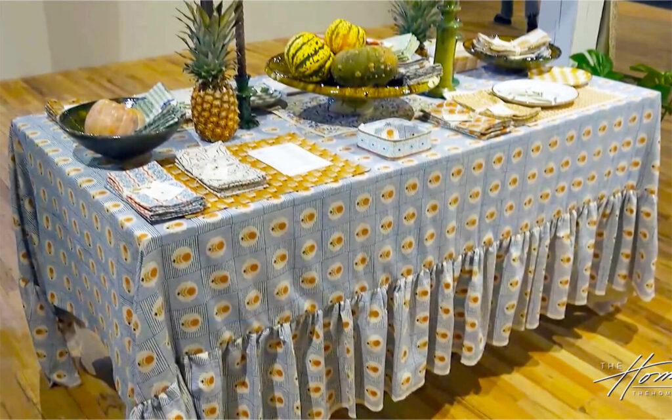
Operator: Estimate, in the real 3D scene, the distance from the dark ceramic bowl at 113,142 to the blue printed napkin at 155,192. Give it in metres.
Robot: 0.190m
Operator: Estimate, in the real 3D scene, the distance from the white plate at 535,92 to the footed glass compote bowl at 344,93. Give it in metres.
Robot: 0.633m
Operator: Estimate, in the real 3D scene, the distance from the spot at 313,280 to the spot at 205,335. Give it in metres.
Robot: 0.292m
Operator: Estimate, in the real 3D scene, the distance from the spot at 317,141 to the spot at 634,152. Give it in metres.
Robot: 1.013m
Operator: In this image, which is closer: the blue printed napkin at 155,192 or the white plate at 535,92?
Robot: the blue printed napkin
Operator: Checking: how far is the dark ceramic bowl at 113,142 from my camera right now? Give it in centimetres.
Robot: 228.9cm
